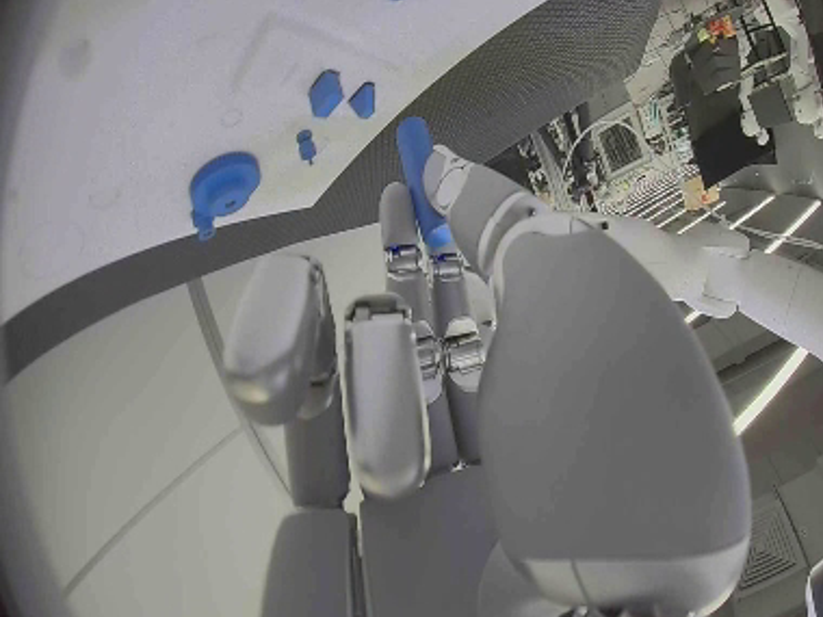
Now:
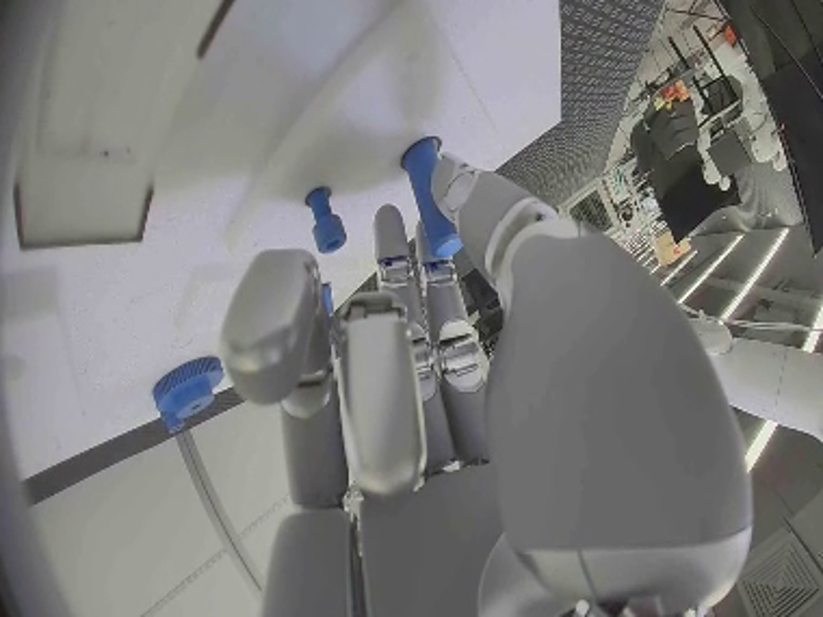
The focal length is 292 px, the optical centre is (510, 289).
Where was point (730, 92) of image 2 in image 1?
[779, 42]
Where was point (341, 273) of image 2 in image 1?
[385, 78]
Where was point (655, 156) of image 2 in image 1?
[693, 92]
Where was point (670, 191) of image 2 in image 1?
[705, 135]
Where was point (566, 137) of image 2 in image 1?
out of view
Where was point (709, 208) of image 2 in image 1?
[743, 161]
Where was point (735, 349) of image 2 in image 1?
[751, 258]
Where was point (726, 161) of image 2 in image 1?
[766, 113]
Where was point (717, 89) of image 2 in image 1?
[765, 37]
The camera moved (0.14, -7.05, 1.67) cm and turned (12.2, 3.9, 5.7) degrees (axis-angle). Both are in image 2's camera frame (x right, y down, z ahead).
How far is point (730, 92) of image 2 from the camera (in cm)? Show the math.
Same point in image 1: (779, 42)
Lens distortion: too large to triangulate
Depth ~ 157.3 cm
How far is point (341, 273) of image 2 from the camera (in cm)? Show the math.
Same point in image 1: (385, 78)
Lens distortion: too large to triangulate
Depth ~ 19.5 cm
